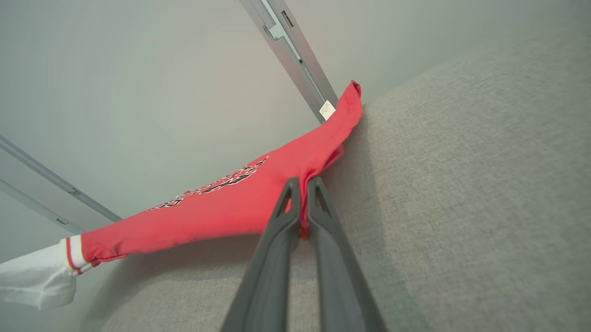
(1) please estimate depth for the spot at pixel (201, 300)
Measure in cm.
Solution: 18.0 centimetres.
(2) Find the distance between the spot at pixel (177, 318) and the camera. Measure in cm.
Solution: 18.1 centimetres.
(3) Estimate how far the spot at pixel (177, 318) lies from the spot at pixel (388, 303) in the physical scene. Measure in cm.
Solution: 17.0 centimetres.
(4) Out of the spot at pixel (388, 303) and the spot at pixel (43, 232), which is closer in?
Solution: The spot at pixel (388, 303).
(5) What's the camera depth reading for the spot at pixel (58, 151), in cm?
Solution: 69.7 centimetres.
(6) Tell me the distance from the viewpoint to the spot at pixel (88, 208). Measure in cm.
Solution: 87.3 centimetres.
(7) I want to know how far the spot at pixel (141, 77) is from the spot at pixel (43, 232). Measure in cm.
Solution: 70.2 centimetres.
